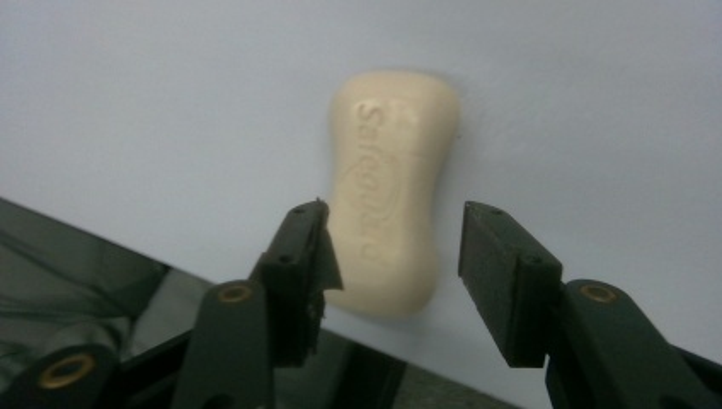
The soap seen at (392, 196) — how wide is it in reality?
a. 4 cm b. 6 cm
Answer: a. 4 cm
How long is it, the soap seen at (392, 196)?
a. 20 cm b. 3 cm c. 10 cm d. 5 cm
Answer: c. 10 cm
